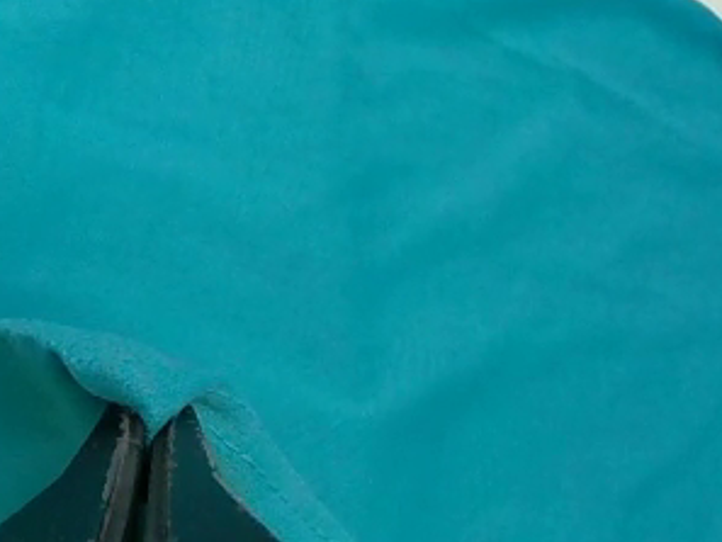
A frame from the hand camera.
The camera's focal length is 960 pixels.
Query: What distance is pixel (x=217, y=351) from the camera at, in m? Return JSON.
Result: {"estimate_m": 0.275}
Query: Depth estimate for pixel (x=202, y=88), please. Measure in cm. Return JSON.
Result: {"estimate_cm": 29.4}
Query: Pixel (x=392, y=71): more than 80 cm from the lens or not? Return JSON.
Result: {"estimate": false}
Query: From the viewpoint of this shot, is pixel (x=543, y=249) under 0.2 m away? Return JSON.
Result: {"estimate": false}
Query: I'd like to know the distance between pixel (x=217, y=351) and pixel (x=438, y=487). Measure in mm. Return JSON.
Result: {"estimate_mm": 93}
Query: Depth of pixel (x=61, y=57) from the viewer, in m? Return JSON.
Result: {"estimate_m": 0.265}
